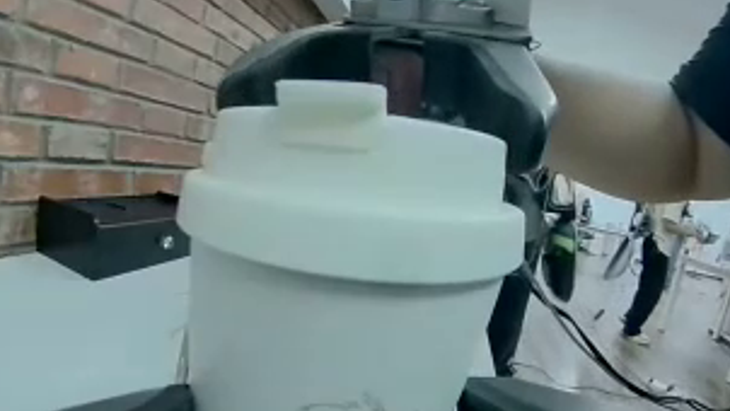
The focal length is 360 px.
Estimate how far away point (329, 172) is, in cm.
5.5
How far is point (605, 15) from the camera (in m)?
2.330
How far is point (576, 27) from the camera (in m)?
2.443
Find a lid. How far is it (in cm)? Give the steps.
Location: (322, 184)
Opposite edges: (344, 276), (371, 84)
Span in pixels = sqrt((371 - 344)^2 + (276 - 84)^2) = 194 px
Real span ≈ 2.8 cm
Depth = focal length * real span / span in pixels = 360 * 2.8 / 194 = 5.2 cm
